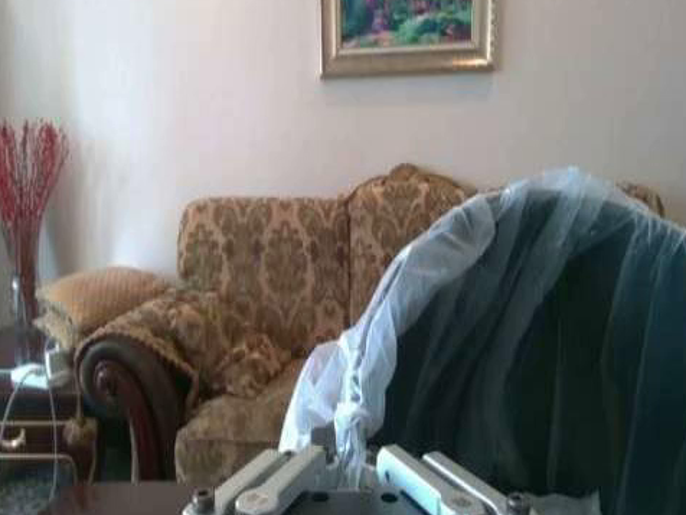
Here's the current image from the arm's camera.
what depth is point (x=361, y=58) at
Around 222.7 cm.

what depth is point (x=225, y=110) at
Around 226.5 cm.

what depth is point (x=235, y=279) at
Around 197.2 cm.

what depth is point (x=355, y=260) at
Around 200.5 cm.

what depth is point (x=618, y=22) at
Around 220.7 cm.

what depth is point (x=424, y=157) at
Around 226.2 cm.

